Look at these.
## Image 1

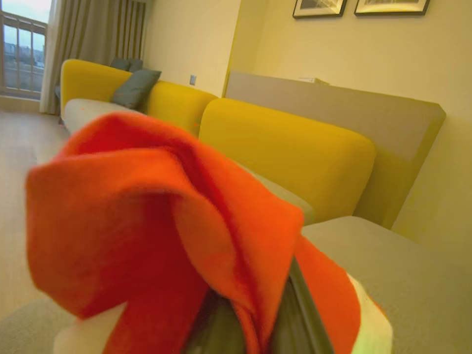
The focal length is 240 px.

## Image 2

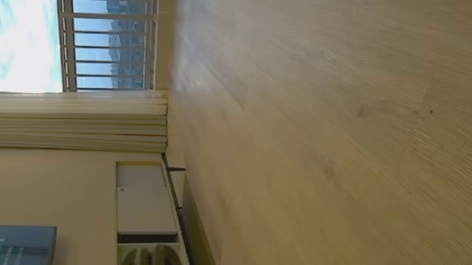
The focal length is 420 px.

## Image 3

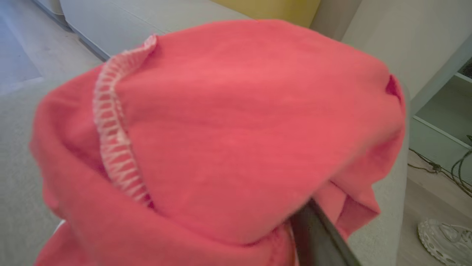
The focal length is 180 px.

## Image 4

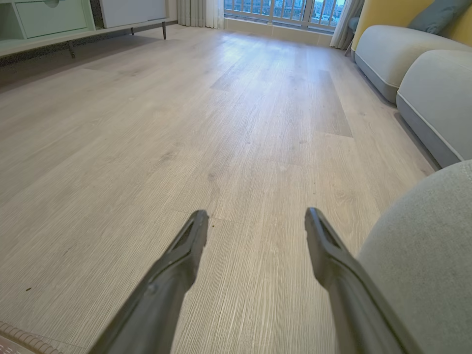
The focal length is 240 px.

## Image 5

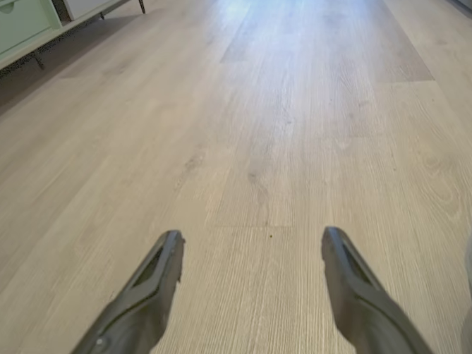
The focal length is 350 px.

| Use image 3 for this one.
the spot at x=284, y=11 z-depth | 0.84 m. |
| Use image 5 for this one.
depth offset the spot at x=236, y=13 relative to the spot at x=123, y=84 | 0.66 m. |
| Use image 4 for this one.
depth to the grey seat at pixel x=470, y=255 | 0.18 m. |
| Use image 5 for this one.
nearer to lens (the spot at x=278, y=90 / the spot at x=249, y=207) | The spot at x=249, y=207. |
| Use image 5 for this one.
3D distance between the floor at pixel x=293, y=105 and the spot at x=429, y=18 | 0.93 m. |
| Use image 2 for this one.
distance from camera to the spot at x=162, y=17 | 4.01 m. |
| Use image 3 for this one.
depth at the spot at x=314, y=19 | 0.96 m. |
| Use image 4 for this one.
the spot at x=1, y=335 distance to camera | 0.26 m. |
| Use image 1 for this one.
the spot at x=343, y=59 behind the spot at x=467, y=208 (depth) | 0.54 m. |
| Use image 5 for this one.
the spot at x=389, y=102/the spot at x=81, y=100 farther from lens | The spot at x=81, y=100. |
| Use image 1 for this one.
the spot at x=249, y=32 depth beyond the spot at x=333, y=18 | 0.49 m. |
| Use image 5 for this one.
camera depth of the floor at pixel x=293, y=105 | 1.08 m. |
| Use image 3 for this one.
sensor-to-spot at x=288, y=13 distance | 0.84 m. |
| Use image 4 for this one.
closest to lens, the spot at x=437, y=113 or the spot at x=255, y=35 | The spot at x=437, y=113. |
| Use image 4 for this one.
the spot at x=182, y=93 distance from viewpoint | 1.29 m. |
